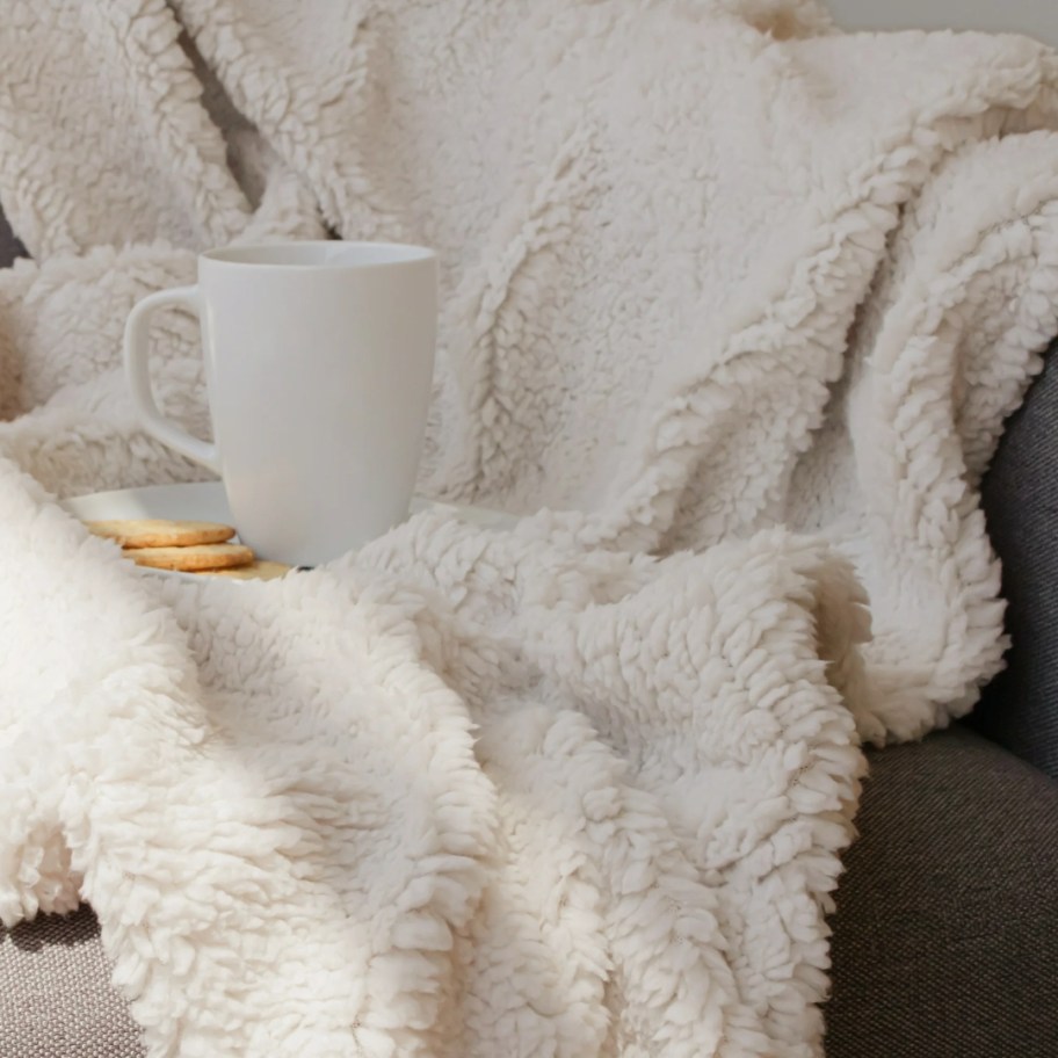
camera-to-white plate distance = 791 mm
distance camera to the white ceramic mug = 720 mm
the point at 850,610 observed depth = 657 mm
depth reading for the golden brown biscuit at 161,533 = 723 mm
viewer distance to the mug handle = 787 mm
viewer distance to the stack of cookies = 727 mm
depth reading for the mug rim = 756 mm
